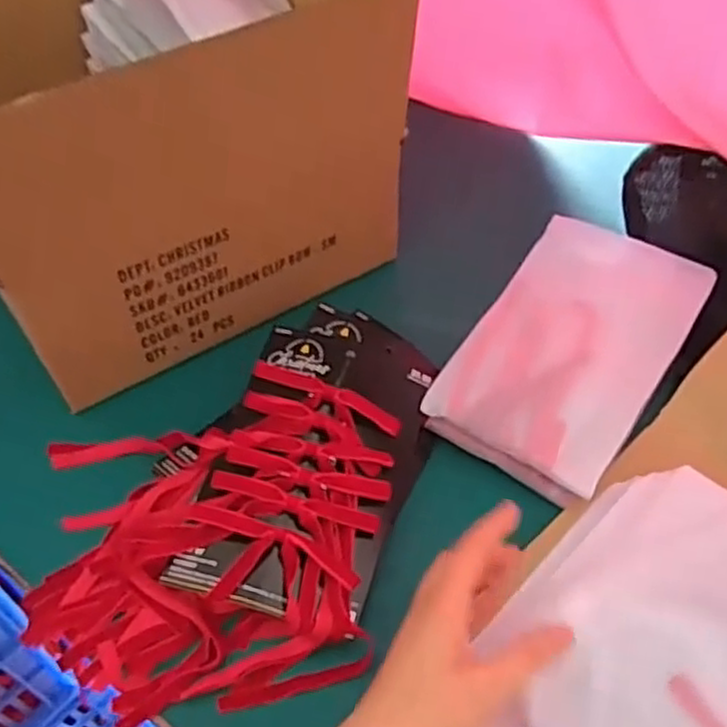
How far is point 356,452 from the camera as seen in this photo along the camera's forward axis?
0.487 m

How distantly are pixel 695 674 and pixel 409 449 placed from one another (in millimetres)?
246

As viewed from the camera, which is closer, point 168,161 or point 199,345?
point 168,161

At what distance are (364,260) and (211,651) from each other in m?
0.339

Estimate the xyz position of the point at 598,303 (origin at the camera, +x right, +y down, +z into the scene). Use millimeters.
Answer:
(175, -40, 570)

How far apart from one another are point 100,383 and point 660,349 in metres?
0.404

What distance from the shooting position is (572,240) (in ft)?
1.988

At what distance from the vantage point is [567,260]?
1.953ft

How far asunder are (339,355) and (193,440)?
117mm

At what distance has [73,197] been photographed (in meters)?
0.452

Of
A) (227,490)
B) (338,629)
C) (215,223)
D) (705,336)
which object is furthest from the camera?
(705,336)

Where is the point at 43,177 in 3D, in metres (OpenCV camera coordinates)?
(-0.169, -0.093, 0.431)

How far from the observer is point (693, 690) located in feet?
1.051

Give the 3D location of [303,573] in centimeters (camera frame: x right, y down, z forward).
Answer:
(-3.6, 12.8, 43.6)

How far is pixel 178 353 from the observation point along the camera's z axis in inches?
22.89

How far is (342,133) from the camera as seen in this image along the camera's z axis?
1.813 ft

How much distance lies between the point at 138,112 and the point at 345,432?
215 mm

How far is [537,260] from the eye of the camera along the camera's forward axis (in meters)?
0.600

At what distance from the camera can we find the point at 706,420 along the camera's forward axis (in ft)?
1.728

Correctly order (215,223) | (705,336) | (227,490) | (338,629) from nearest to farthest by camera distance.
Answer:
(338,629), (227,490), (215,223), (705,336)

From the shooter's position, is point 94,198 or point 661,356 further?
point 661,356

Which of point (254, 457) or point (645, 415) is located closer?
point (254, 457)

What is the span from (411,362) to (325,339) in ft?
0.209
